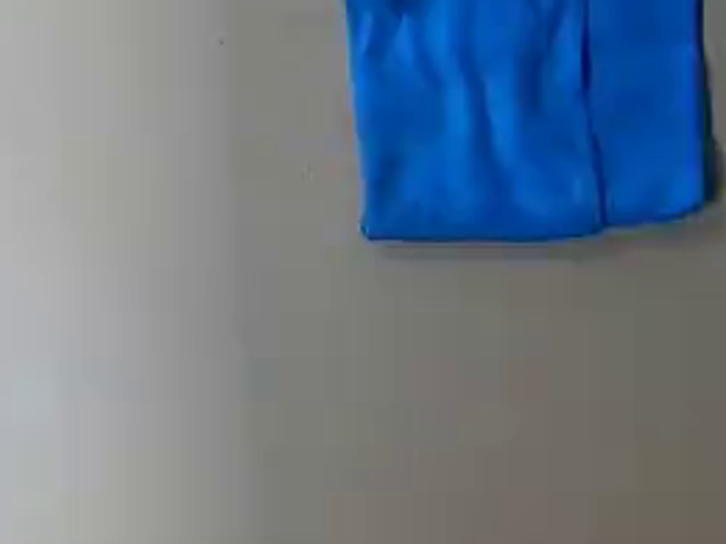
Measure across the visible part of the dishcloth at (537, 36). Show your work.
True span ≈ 17.3 cm
Opposite edges: (346, 45), (701, 30)
Span in the image = sqrt((701 - 346)^2 + (45 - 30)^2) = 355 px
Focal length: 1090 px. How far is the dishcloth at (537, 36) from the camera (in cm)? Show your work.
Depth = focal length * true span / span in the image = 1090 * 17.3 / 355 = 53.1 cm
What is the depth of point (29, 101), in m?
0.569
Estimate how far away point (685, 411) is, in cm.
56.2
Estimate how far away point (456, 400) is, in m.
0.573
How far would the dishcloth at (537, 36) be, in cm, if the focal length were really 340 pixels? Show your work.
Depth = focal length * true span / span in the image = 340 * 17.3 / 355 = 16.6 cm
